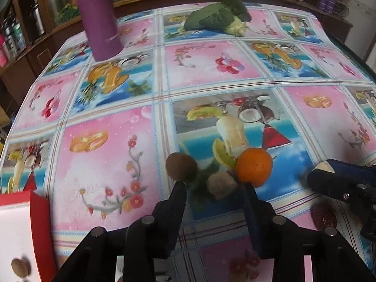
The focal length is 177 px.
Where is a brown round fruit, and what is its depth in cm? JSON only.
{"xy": [181, 168], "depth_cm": 13.6}
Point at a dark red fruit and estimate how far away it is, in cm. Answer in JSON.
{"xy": [324, 216], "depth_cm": 12.6}
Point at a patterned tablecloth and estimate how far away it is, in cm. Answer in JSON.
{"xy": [107, 153], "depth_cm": 15.2}
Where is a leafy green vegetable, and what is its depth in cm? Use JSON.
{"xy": [218, 18], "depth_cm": 28.6}
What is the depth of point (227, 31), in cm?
30.6
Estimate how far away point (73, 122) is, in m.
0.171
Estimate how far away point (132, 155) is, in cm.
15.3
